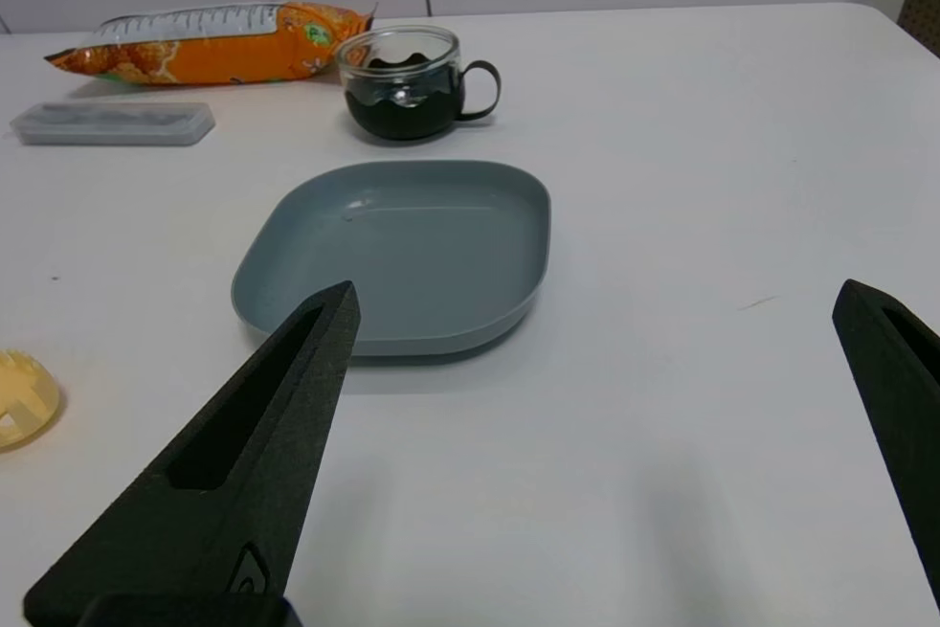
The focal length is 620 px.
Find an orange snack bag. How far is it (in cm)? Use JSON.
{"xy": [249, 42], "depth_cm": 44.5}
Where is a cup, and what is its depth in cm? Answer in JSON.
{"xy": [410, 95], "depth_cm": 36.1}
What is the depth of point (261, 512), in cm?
7.7
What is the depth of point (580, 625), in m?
0.18
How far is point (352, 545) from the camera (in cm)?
19.6
